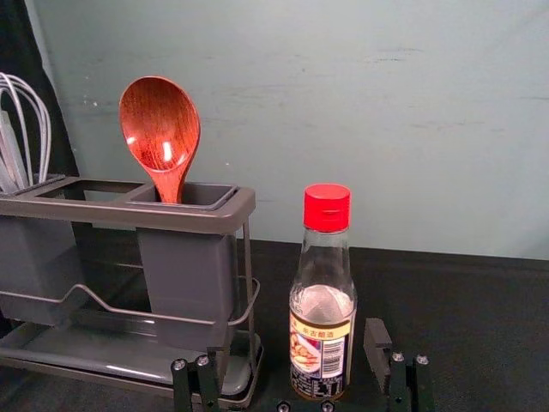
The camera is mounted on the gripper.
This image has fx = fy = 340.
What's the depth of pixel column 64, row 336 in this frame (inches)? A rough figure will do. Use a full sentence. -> By my estimate, pixel column 64, row 336 is 12 inches from the camera.
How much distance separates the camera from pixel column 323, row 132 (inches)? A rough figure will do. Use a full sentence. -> The camera sees pixel column 323, row 132 at a depth of 29 inches.
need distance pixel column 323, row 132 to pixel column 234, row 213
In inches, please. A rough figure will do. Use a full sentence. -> The distance of pixel column 323, row 132 from pixel column 234, row 213 is about 23 inches.
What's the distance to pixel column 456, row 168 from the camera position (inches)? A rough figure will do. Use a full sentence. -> The distance between the lens and pixel column 456, row 168 is 29 inches.
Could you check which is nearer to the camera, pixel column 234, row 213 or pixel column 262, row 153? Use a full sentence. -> For pixel column 234, row 213 versus pixel column 262, row 153, closer to the camera is pixel column 234, row 213.
